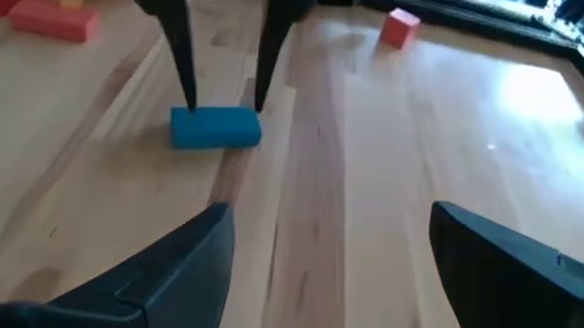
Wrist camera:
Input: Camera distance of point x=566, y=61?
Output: about 0.556 m
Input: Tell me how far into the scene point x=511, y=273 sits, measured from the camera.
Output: about 0.072 m
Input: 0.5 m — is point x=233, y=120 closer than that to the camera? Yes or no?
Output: yes
